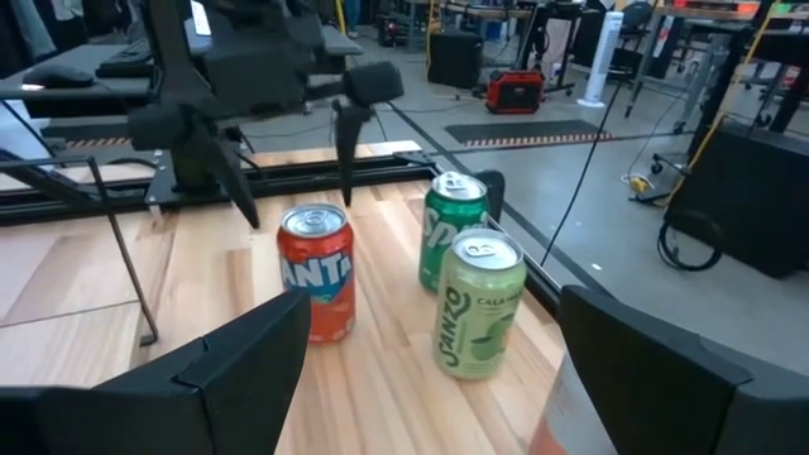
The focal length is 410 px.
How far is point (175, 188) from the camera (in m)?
0.583
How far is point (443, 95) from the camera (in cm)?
429.1
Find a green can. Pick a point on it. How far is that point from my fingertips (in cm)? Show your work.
Where the fingertips would meet: at (441, 299), depth ≈ 10.9 cm
Green can: at (484, 272), depth ≈ 29.9 cm
Forward = object depth - fingertip depth = 29.9 - 10.9 = 19.0 cm
Right of the fingertips ≈ 5.0 cm
Down from the fingertips ≈ 1.3 cm
Total distance = √(forward² + right² + down²) = √(19.0² + 5.0² + 1.3²) = 19.7 cm
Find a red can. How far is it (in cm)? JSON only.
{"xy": [316, 234], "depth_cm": 32.4}
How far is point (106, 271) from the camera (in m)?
0.461
